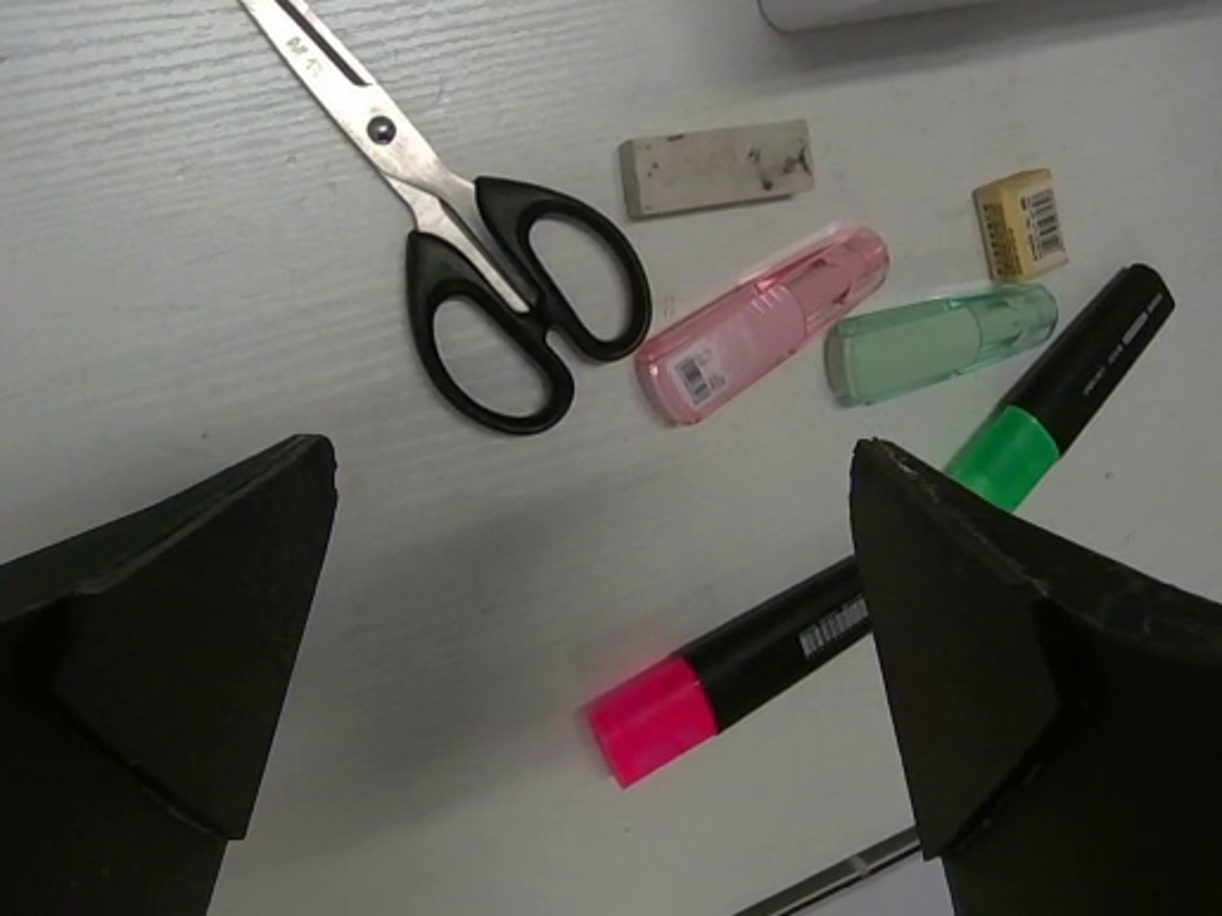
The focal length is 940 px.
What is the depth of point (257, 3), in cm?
22.0
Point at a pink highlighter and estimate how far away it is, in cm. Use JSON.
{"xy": [698, 364], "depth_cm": 25.9}
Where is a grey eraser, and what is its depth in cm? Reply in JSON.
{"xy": [750, 162], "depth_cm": 25.9}
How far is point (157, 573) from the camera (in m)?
0.10
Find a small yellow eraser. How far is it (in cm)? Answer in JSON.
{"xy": [1014, 205], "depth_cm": 29.3}
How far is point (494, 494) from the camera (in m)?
0.26
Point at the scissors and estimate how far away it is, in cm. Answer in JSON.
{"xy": [473, 252], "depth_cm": 24.3}
